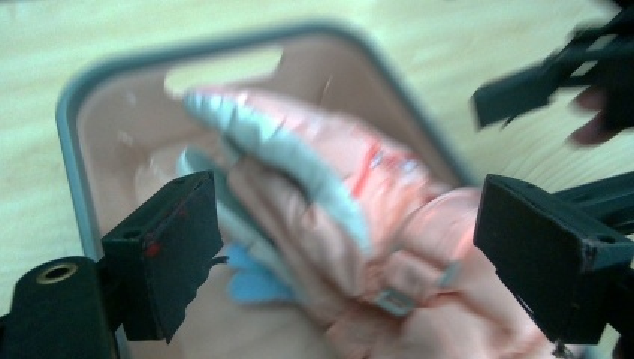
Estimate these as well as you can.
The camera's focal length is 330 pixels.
- est. distance the glove @ [322, 195] to the spot at [371, 162]: 1 inch
- the spot at [17, 243] distance from lens: 8 inches
- range to the glove @ [322, 195]: 6 inches
- farther of the spot at [371, 162] and the spot at [263, 89]: the spot at [263, 89]
- nearest pick (the spot at [416, 292], the spot at [404, 57]): the spot at [416, 292]
- the spot at [501, 186] camera depth: 3 inches
- the spot at [396, 172] camera range: 6 inches
- Distance (the spot at [501, 186], the spot at [17, 243]): 11 inches
